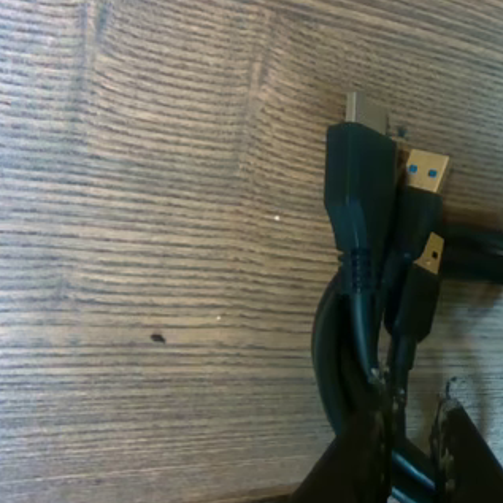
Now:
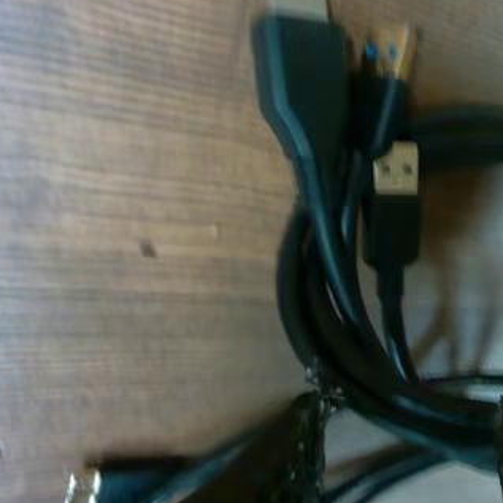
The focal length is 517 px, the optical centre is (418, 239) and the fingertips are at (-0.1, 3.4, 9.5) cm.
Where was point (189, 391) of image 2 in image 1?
[196, 467]
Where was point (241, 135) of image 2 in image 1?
[242, 234]
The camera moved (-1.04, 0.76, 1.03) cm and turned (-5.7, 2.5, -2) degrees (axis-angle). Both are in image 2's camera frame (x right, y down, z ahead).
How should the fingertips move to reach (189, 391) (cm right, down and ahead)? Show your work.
Match in image 1: (196, 467)
Lens distortion: small
With the camera's turn undone = (196, 467) rotated by (5.7, -2.5, 2) degrees = (171, 404)
Shift in x = 171 - 189 = -18 px
Pixels from centre = 171 - 418 = -247 px
Depth = (focal length × move right - pixels from centre × move ahead) / shift = (517 × (-1.04) - (-247) × 1.03) / (-18) = (-537.68 - (-254.41)) / (-18) = -283.27 / (-18) = 15.7 cm
Right of the camera = (x - centre x) × depth / focal length = (189 - 418) × 15.7 / 517 = -7.0 cm
Down from the camera = (y - centre y) × depth / focal length = (391 - 239) × 15.7 / 517 = 4.6 cm
From the fingertips = (right, down, depth) - fingertips = (-7.0, 4.6, 15.7) - (-0.1, 3.4, 9.5) = (-6.9, 1.2, 6.2) cm
Between the fingers? no
